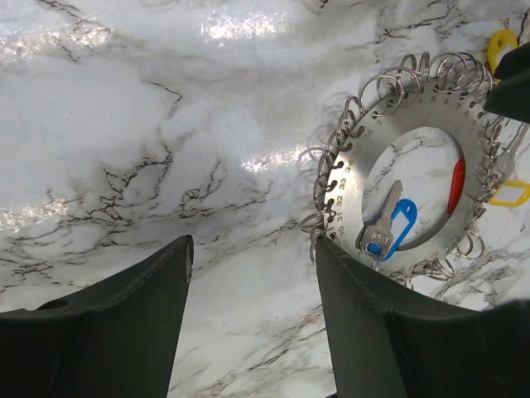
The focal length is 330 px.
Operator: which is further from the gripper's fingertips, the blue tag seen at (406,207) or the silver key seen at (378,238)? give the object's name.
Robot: blue tag
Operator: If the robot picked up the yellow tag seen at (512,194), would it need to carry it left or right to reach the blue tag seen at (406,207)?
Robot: left
